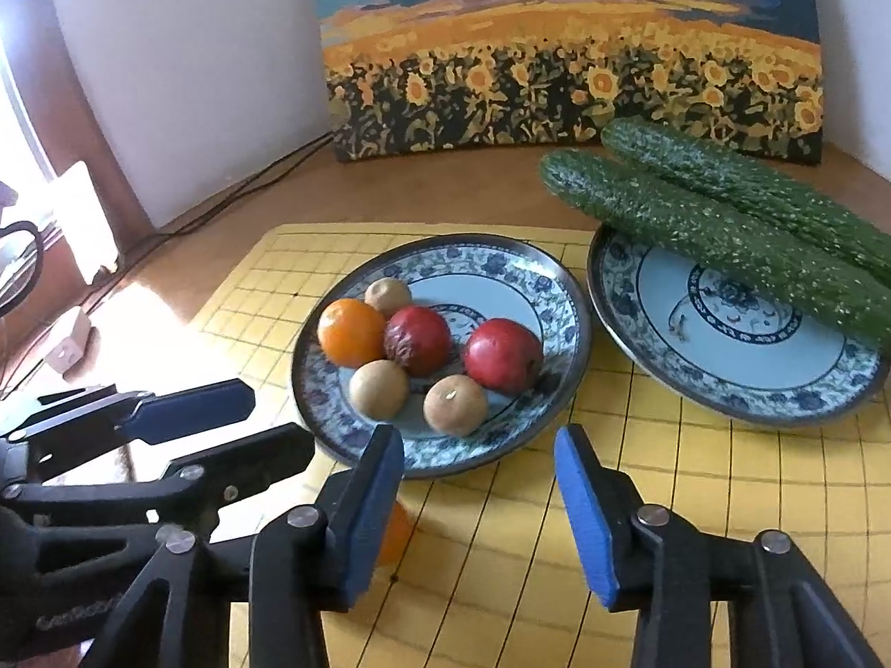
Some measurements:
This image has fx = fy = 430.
depth of the red apple: 16 centimetres
the red apple - width: 3 centimetres
depth of the blue-patterned plate: 24 centimetres
